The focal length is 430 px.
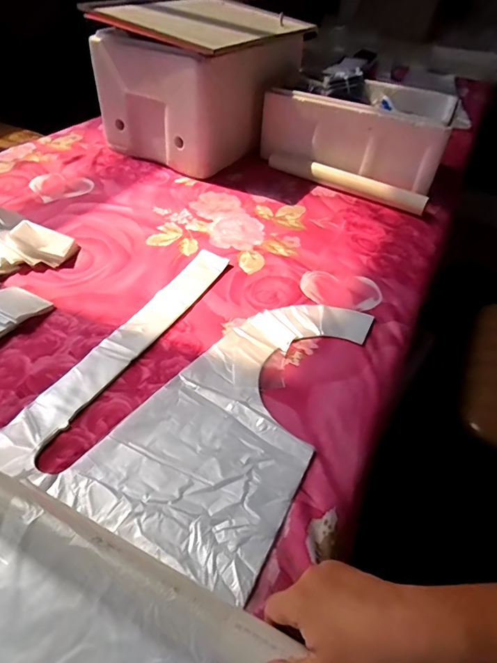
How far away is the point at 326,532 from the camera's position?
0.415 meters

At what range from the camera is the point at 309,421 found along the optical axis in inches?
19.64

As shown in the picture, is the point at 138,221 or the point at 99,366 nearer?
the point at 99,366

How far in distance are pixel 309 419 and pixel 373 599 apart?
0.222 meters

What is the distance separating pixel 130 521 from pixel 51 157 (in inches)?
32.35

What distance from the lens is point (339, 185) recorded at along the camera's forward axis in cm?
89.8

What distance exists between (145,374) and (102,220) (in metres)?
0.369

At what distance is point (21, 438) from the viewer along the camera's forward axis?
443 millimetres

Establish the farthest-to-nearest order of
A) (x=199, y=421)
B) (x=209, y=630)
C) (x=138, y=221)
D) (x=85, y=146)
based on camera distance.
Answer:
(x=85, y=146) → (x=138, y=221) → (x=199, y=421) → (x=209, y=630)

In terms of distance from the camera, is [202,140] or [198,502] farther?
[202,140]

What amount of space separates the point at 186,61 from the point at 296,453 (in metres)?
0.687

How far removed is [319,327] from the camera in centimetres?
60.5

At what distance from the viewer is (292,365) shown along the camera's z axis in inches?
22.18

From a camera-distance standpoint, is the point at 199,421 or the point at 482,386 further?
the point at 482,386

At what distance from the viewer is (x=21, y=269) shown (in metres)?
0.656

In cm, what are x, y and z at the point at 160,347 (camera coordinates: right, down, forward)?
(-11.6, 2.2, 56.9)

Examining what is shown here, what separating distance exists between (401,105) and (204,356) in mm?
884

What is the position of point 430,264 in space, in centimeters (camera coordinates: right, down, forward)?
(32.0, -11.8, 75.9)

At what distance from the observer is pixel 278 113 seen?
0.905 meters

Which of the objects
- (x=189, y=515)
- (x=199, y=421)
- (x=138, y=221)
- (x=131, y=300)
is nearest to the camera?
(x=189, y=515)

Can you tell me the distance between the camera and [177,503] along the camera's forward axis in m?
0.419

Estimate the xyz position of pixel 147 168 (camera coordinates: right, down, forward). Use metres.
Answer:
(-0.216, -0.351, 0.929)

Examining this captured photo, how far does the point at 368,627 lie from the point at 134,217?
704mm
